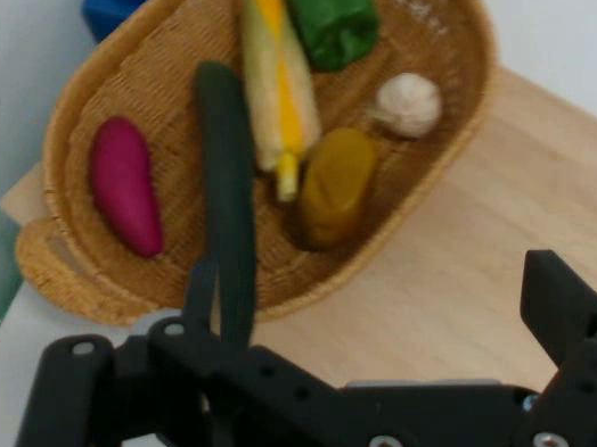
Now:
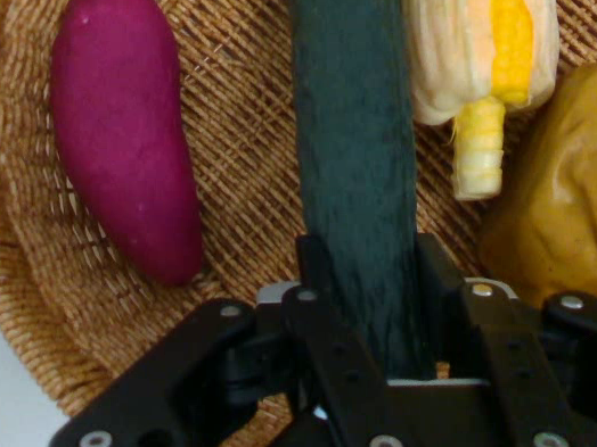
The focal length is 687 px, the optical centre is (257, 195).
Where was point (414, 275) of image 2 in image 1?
[240, 205]
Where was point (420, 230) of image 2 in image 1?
[272, 226]
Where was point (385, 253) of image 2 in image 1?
[228, 197]
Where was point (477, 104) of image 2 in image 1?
[283, 157]
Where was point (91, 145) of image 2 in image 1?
[108, 186]
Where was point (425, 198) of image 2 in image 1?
[273, 211]
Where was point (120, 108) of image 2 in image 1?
[121, 170]
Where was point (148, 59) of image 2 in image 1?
[134, 150]
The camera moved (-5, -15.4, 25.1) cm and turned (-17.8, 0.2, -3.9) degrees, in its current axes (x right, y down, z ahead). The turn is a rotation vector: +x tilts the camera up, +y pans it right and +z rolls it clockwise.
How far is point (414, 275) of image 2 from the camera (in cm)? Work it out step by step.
Match in image 1: (240, 205)
Lens distortion: small
Without the rotation = (240, 205) rotated by (17.8, -0.2, 3.9) degrees = (244, -16)
Shift in y = -16 - 275 = -291 px
Pixels from centre = -16 - 195 = -211 px
Depth = (focal length × move down - pixels from centre × move ahead) / shift = (687 × (-15.4) - (-211) × 25.1) / (-291) = (-10579.8 - (-5296.1)) / (-291) = -5283.7 / (-291) = 18.2 cm
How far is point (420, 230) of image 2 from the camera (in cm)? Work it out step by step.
Match in image 1: (272, 226)
Lens distortion: small
Without the rotation = (272, 226) rotated by (17.8, -0.2, 3.9) degrees = (275, 9)
Shift in y = 9 - 230 = -221 px
Pixels from centre = 9 - 195 = -186 px
Depth = (focal length × move down - pixels from centre × move ahead) / shift = (687 × (-15.4) - (-186) × 25.1) / (-221) = (-10579.8 - (-4668.6)) / (-221) = -5911.2 / (-221) = 26.7 cm
